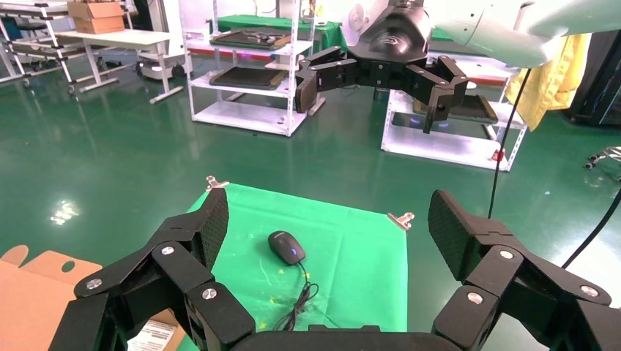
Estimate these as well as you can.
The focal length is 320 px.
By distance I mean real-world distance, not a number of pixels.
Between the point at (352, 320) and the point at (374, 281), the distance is 0.11 m.
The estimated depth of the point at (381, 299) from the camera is 0.67 m.
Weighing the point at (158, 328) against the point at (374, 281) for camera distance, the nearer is the point at (158, 328).
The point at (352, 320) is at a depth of 0.63 m.
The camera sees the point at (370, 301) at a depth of 0.66 m.
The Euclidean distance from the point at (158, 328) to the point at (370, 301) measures 0.41 m.
